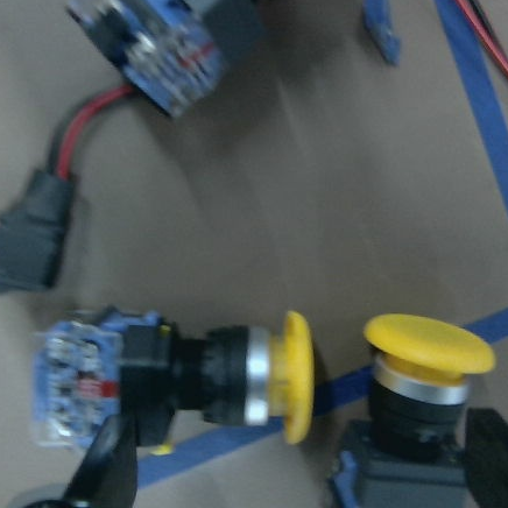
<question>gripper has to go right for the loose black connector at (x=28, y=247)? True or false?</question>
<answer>False.</answer>
